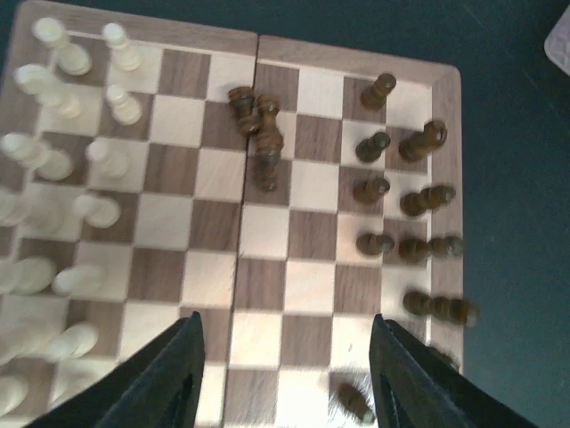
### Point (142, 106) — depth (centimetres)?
around 20.8 centimetres

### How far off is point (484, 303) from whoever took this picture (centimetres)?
around 24.6 centimetres

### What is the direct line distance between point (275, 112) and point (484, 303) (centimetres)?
around 19.5 centimetres

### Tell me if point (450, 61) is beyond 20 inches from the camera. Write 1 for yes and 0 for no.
0

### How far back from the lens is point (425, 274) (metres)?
around 0.218 metres

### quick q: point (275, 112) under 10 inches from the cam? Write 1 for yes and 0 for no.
1

